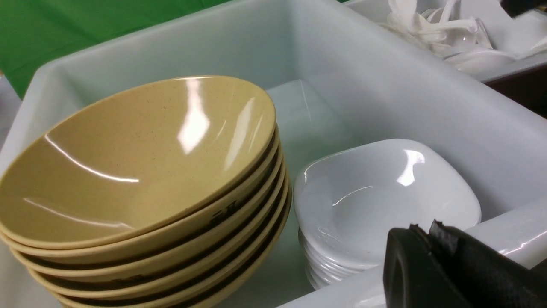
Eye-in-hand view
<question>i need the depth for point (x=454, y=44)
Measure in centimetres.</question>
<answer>Roughly 57.4 cm.</answer>
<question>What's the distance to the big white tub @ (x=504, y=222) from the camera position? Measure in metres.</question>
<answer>About 0.210 m.</answer>
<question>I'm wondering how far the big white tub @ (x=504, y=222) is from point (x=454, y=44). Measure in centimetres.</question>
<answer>That's roughly 44.0 cm.</answer>
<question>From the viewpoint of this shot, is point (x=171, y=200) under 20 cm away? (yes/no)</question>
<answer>No</answer>
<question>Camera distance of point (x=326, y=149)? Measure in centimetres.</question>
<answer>I'd say 51.6 cm.</answer>
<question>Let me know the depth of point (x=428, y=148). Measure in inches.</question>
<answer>Its depth is about 13.2 in.</answer>
